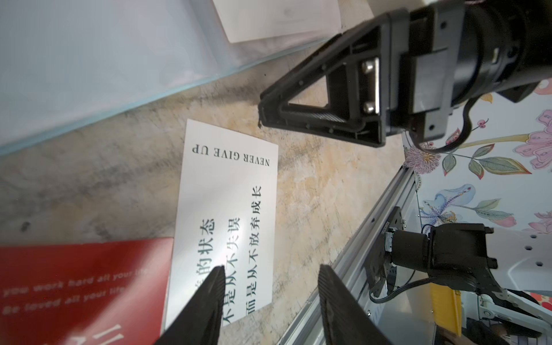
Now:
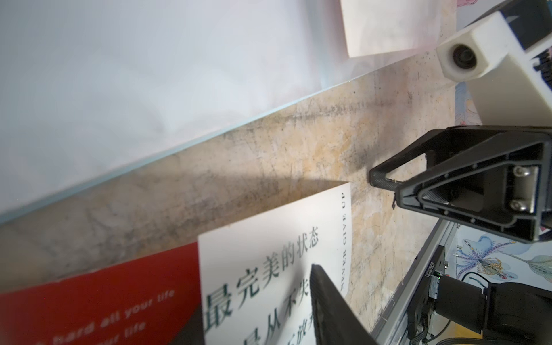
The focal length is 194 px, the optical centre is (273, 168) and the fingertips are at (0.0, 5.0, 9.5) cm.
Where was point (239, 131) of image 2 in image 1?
[142, 111]
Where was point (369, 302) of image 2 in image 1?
[314, 255]
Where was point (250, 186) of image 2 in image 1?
[160, 155]
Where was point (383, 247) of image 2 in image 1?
[323, 207]
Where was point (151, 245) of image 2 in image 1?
[64, 203]
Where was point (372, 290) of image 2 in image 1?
[316, 245]
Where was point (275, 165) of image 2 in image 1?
[184, 137]
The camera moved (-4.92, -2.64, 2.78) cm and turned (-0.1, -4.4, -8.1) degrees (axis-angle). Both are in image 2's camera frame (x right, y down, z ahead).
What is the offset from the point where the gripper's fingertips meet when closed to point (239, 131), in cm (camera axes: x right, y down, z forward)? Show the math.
Match in image 1: (142, 111)
Lens distortion: small
With the camera's turn undone = (142, 111) rotated by (0.1, 4.4, 8.1) degrees = (171, 97)
Parallax in x = 171 - 239 = -68 px
Pixels from centre = 171 - 273 = -102 px
Depth = (focal length × move right - pixels from centre × move ahead) / parallax = (194 × (-4.92) - (-102) × 2.78) / (-68) = (-954.48 - (-283.56)) / (-68) = -670.92 / (-68) = 9.9 cm
Right of the camera ≈ -1.7 cm
Down from the camera ≈ -1.7 cm
From the fingertips = (right, down, depth) - fingertips = (-1.7, -1.7, 9.9) - (0.0, 5.0, 9.5) = (-1.7, -6.7, 0.4) cm
Between the fingers? no
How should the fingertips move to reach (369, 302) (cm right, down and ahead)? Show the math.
Match in image 1: (314, 255)
Lens distortion: small
With the camera's turn undone = (314, 255) rotated by (0.1, 4.4, 8.1) degrees = (317, 262)
Parallax in x = 317 - 369 = -52 px
Pixels from centre = 317 - 273 = 44 px
Depth = (focal length × move right - pixels from centre × move ahead) / parallax = (194 × (-4.92) - 44 × 2.78) / (-52) = (-954.48 - 122.32) / (-52) = -1076.8 / (-52) = 20.7 cm
Right of the camera ≈ 10.3 cm
Down from the camera ≈ 13.5 cm
From the fingertips = (right, down, depth) - fingertips = (10.3, 13.5, 20.7) - (0.0, 5.0, 9.5) = (10.3, 8.5, 11.2) cm
Between the fingers? no
